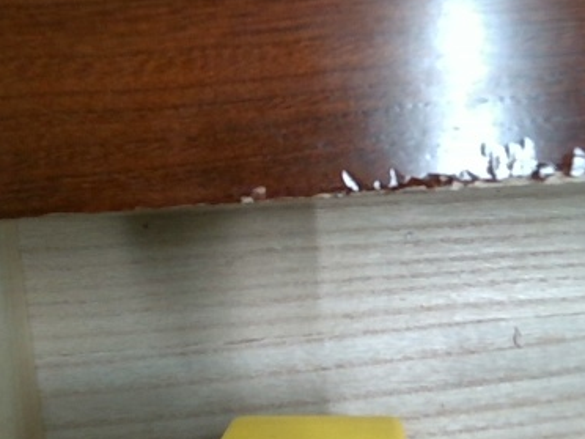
What is the Euclidean distance between the pale wood tray at column 475, row 337 and the spot at pixel column 110, row 295? [mm] Roughly is fine. Answer in a sentence. It's about 140mm.
depth from camera for the pale wood tray at column 475, row 337
[mm] Roughly is fine. Tell me briefly. About 231mm from the camera.
which one is more distant the spot at pixel column 546, row 84 or the spot at pixel column 504, row 210
Answer in a sentence. I think the spot at pixel column 504, row 210.
How far apart, point to point, are the spot at pixel column 504, row 210 and the spot at pixel column 458, row 365? [mm] Roughly is fine. Tell me briefly. Around 64mm, point to point.
From the camera, how far is the spot at pixel column 110, row 295? [mm] Roughly is fine. Tell me briefly. Estimated at 231mm.
distance from the spot at pixel column 176, row 206 to the spot at pixel column 351, row 391? [mm] Roughly is fine. Tell me briefly. Roughly 121mm in a straight line.
Of the spot at pixel column 563, row 180 and the spot at pixel column 351, row 391, is the latter farther from the camera? Yes
I'd like the distance from the camera to the spot at pixel column 176, row 206. [mm] Roughly is fine. Tell me briefly. About 143mm.
